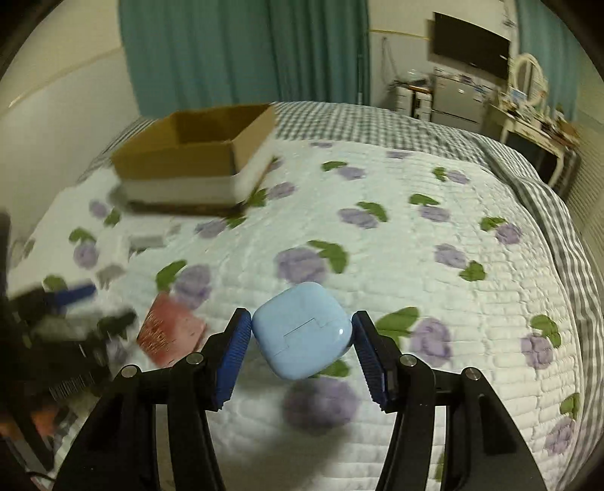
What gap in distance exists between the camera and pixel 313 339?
0.10 meters

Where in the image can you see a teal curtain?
(242, 49)

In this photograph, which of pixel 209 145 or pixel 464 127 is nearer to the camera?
pixel 209 145

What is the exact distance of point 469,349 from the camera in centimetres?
14.4

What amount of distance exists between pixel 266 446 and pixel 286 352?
0.289 ft

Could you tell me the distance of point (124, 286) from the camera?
22.6 cm

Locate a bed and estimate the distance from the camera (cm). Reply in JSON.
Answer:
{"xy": [472, 287], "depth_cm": 18.7}

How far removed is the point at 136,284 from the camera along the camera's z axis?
0.735ft

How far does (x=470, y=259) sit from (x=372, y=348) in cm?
21.5

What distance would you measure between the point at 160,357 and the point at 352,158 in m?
0.40

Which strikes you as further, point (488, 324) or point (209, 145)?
point (209, 145)

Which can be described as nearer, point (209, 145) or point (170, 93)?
point (209, 145)

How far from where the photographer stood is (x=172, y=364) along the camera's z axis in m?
0.17

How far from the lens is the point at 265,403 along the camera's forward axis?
136mm

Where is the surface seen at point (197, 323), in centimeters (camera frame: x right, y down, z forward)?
(-9.4, 6.3, 18.9)

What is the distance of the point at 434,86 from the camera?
1.18 meters

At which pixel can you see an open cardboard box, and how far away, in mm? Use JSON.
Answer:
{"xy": [196, 159], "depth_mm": 235}

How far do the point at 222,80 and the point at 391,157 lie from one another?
154.9cm

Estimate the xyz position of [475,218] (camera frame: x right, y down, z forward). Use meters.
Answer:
(0.244, -0.049, 0.257)

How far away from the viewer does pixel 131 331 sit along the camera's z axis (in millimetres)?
197
